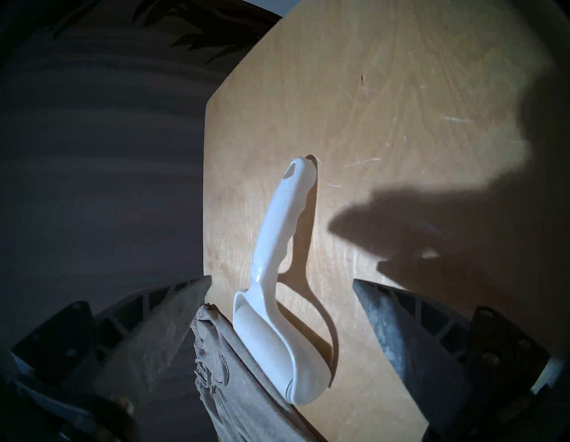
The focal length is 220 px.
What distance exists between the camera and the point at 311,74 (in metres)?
0.175

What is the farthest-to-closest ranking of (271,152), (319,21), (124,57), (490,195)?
(124,57)
(271,152)
(319,21)
(490,195)

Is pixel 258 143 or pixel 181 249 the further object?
pixel 181 249

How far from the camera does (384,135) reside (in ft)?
0.411

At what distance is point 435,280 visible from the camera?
0.103m

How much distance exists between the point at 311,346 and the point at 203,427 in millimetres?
1789

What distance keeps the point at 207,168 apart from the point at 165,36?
885 millimetres

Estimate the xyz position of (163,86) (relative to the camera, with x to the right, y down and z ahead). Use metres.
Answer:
(-0.518, -0.578, 0.860)

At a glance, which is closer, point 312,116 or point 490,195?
point 490,195

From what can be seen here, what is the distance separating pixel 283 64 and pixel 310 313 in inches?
9.62

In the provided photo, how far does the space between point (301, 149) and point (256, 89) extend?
0.132 metres

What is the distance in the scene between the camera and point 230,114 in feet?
1.090

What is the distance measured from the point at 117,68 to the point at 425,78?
3.737 ft

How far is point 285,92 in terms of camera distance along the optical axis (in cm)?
20.7

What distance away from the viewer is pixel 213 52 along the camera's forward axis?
937 millimetres

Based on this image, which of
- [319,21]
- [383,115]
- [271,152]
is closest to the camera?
[383,115]

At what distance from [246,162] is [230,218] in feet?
0.325

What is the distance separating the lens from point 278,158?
0.222 meters

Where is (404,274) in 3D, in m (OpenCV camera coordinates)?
(0.070, 0.032, 0.118)

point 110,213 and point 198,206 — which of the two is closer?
point 110,213

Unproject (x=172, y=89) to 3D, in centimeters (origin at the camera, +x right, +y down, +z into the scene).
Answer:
(-48.7, -57.4, 88.2)

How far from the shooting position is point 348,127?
0.483ft

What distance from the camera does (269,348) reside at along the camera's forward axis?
17.5cm
